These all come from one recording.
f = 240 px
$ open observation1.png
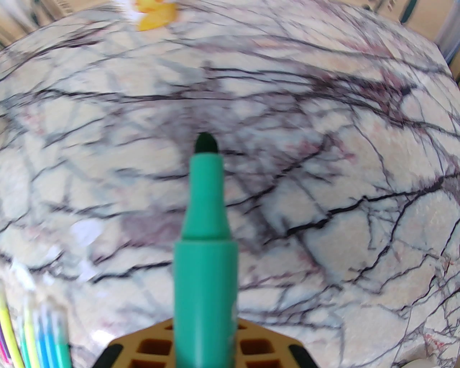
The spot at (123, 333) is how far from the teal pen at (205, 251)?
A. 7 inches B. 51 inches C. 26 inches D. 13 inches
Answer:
A. 7 inches
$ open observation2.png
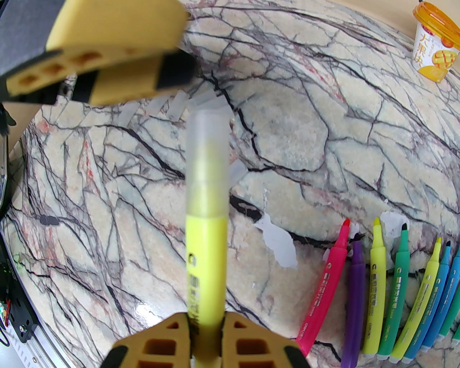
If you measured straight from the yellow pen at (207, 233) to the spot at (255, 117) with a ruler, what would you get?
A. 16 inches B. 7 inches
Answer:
B. 7 inches
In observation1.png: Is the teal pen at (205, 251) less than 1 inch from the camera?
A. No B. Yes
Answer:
A. No
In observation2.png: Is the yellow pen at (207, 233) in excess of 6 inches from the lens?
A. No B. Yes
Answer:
A. No
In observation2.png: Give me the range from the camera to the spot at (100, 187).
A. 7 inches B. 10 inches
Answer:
B. 10 inches
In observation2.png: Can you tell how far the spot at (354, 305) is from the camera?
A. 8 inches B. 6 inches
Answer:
B. 6 inches
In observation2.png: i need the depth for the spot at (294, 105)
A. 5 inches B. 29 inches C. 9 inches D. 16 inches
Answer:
C. 9 inches
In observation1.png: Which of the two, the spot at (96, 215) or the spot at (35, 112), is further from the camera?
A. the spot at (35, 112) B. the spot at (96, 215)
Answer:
A. the spot at (35, 112)
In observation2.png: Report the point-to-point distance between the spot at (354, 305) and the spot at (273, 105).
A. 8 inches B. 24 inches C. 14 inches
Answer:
A. 8 inches
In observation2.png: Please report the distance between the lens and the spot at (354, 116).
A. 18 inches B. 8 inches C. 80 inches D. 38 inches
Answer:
B. 8 inches
